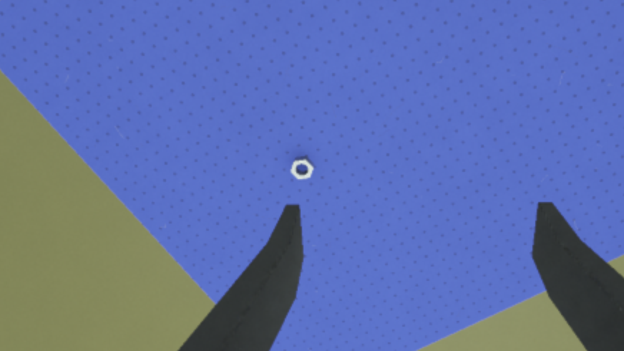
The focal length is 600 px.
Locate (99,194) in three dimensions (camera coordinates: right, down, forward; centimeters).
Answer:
(-14.2, 1.3, 41.4)

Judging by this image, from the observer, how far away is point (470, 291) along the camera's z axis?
1.393 feet

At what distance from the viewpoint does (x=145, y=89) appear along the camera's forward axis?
1.237ft

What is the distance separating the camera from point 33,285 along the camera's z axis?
45.4 cm

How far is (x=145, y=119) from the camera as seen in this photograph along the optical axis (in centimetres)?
38.6

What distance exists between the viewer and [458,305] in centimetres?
43.1

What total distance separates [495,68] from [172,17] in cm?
19.3

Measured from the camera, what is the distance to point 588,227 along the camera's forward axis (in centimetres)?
39.3

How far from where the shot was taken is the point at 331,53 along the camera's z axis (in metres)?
0.356

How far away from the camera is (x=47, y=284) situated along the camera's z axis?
1.486 ft

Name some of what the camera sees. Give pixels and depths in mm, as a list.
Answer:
- nut [302, 172]: 391 mm

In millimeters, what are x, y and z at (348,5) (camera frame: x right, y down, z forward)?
(21, -98, 343)
